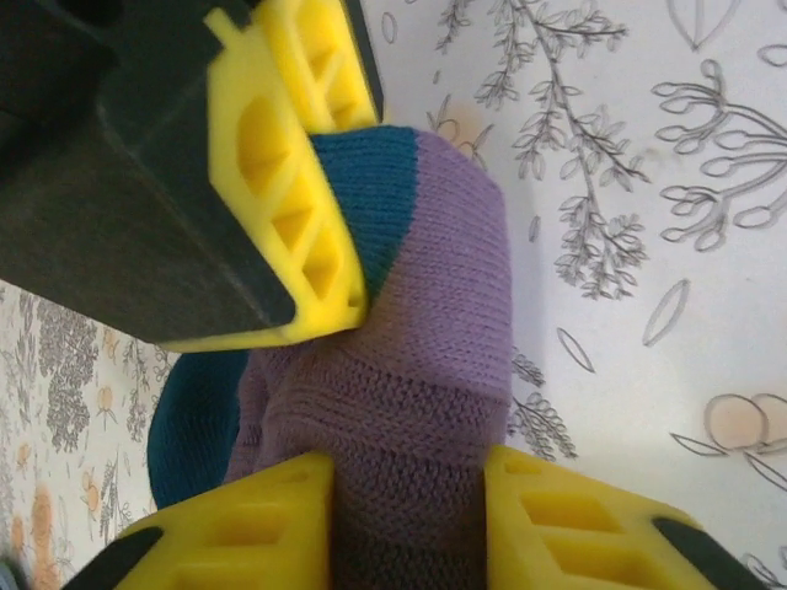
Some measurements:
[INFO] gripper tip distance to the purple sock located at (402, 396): 2.3 centimetres.
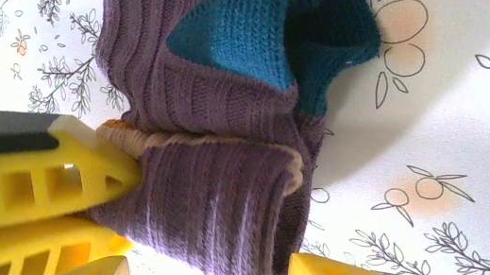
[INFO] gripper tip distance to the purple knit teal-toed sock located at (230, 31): 6.1 centimetres.
